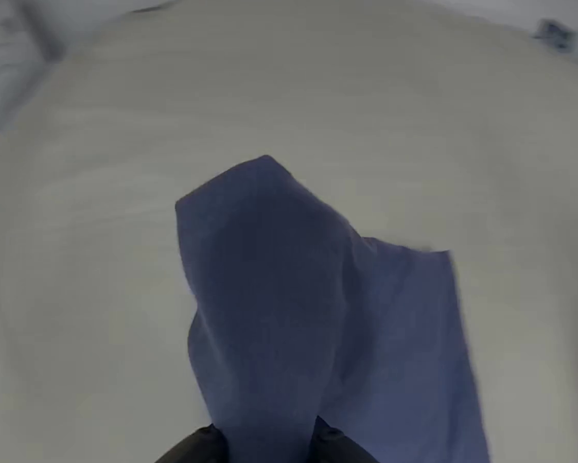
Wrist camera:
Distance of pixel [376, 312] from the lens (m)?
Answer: 0.221 meters
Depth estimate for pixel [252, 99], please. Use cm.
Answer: 36.5 centimeters
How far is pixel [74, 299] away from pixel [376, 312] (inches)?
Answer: 11.7 inches
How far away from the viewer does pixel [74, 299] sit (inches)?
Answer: 9.6 inches
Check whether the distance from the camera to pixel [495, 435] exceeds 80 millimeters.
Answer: Yes
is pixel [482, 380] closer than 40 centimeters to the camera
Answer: Yes
